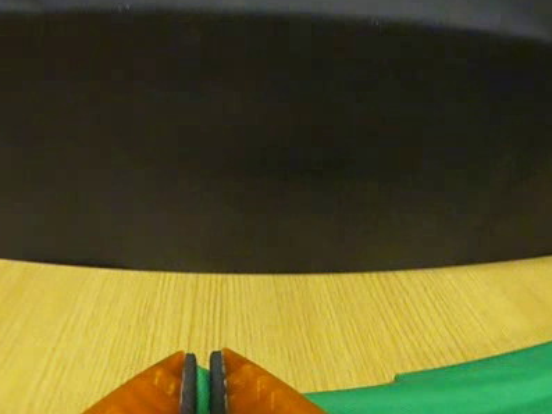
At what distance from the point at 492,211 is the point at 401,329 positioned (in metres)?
0.094

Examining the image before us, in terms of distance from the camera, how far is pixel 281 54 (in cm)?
17.5

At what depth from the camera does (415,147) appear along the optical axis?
0.211 metres

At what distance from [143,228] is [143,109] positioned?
0.070 meters

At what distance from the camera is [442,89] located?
0.644 feet

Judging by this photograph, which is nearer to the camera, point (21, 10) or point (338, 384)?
point (21, 10)

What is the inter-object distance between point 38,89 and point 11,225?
8.7 centimetres

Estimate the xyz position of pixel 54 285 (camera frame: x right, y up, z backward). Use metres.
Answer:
(-0.117, -0.054, -0.219)

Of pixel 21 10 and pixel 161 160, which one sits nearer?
pixel 21 10

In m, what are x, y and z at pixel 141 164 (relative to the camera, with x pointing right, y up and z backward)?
(-0.061, 0.021, -0.193)

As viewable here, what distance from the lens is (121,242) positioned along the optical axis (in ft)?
0.711

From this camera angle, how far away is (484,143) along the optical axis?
21.8 centimetres

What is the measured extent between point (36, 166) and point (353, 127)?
0.490 feet

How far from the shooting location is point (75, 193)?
0.197 metres

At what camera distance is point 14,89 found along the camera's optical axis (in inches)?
6.44

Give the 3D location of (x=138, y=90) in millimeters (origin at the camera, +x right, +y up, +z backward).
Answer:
(-58, 54, -174)

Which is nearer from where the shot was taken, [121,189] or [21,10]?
[21,10]

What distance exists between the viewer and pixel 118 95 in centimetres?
17.4

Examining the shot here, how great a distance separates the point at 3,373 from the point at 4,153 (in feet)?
0.386

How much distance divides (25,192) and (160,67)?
3.87 inches

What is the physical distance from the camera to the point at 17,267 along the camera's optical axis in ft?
0.738
